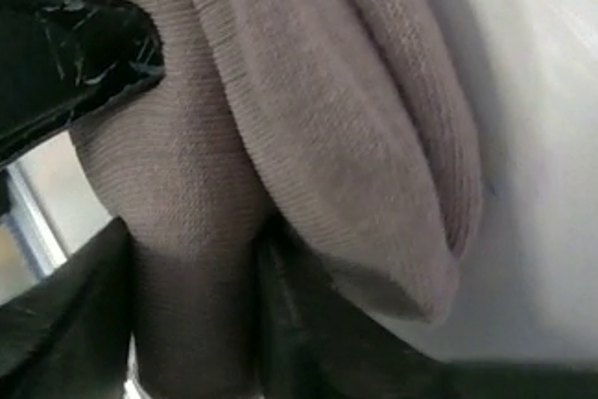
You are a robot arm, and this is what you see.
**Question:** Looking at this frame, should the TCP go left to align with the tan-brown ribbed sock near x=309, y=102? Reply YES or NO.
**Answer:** NO

